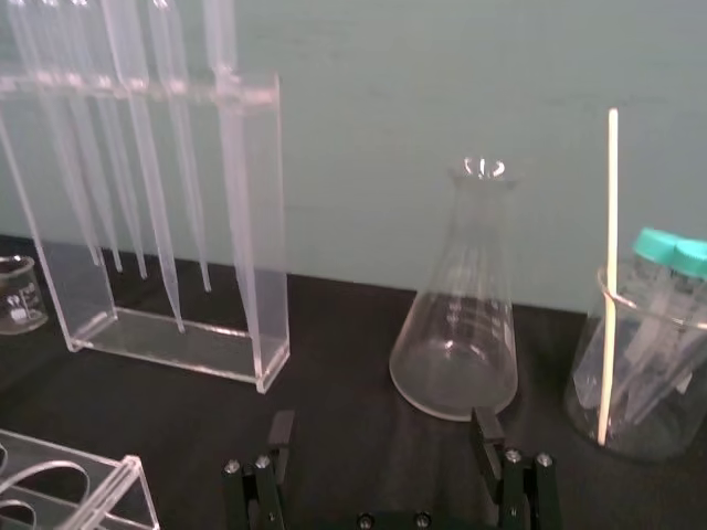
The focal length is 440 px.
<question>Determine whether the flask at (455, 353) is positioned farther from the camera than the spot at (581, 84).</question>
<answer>no</answer>
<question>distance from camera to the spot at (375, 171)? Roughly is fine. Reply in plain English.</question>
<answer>Estimated at 0.64 m.</answer>
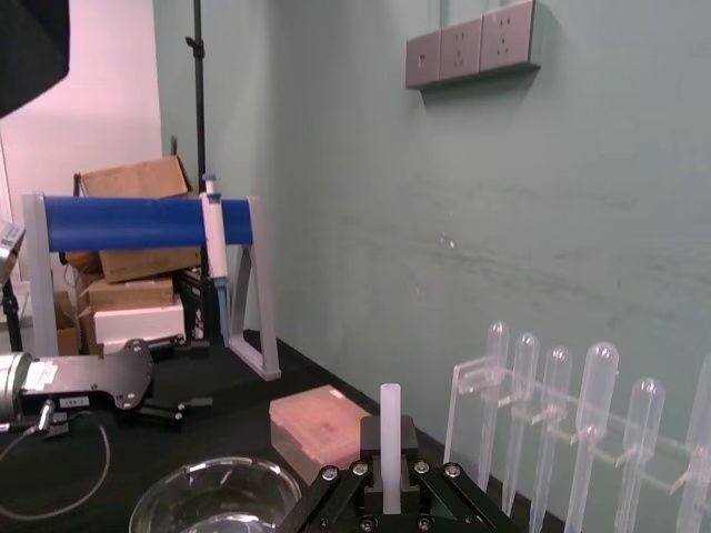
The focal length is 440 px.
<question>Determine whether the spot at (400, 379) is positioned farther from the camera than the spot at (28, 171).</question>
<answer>no</answer>
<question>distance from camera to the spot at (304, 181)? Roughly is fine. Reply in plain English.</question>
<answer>Estimated at 1.23 m.</answer>
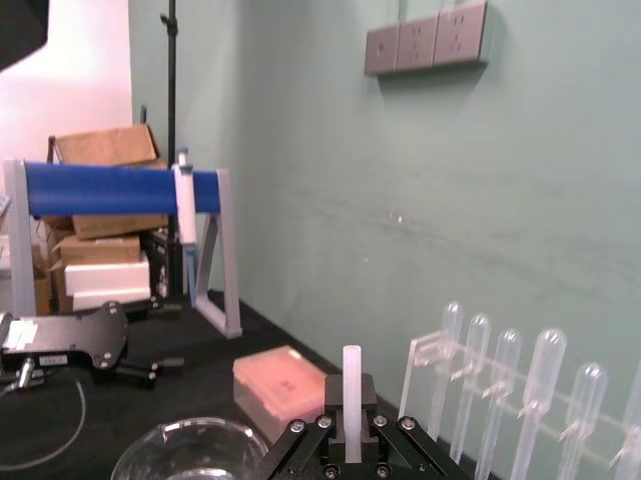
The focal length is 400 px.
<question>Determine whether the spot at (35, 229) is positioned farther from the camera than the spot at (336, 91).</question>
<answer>yes</answer>
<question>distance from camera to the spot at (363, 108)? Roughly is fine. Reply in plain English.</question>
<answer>Estimated at 0.88 m.</answer>
